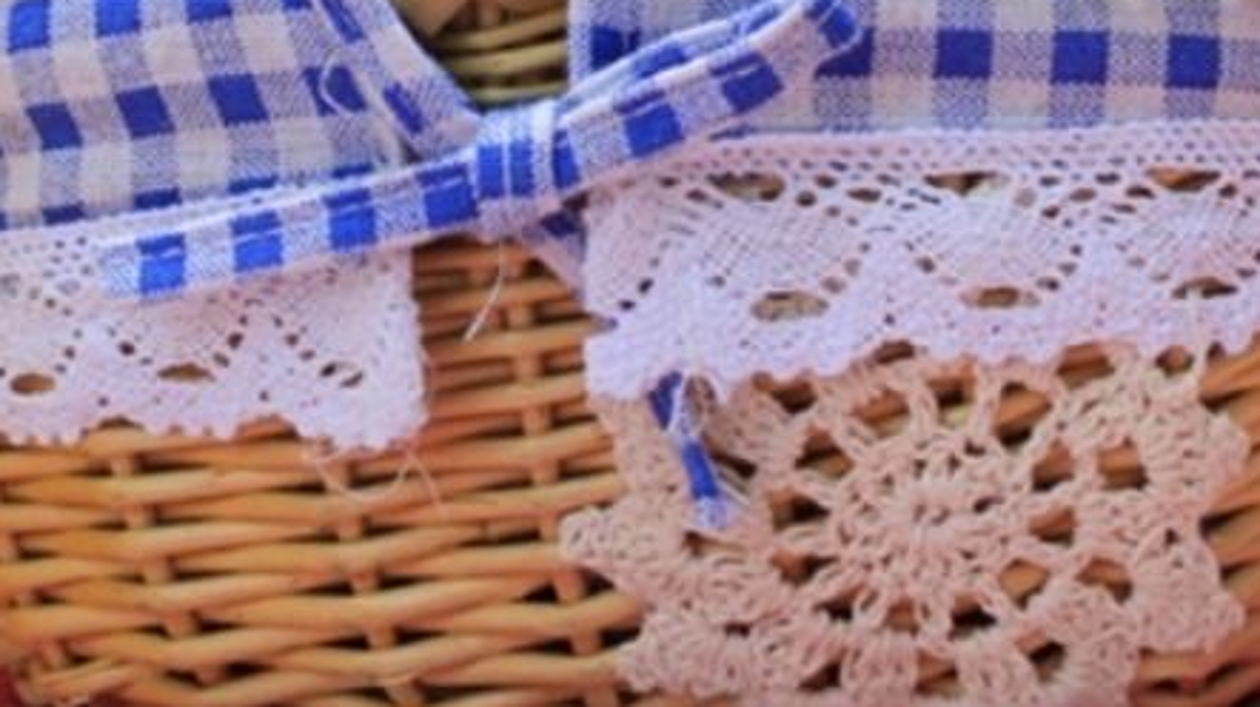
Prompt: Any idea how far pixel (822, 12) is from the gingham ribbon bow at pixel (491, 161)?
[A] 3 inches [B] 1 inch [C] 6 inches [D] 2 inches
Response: D

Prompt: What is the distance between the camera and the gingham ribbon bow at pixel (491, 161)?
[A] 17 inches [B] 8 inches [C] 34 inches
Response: C

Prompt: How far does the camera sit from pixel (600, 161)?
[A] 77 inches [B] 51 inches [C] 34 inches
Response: C

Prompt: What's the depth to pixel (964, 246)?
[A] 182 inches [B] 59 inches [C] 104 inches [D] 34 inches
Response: D

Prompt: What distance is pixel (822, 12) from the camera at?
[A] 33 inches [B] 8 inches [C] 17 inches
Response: A

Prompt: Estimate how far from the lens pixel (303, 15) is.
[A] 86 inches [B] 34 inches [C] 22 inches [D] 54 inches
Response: B

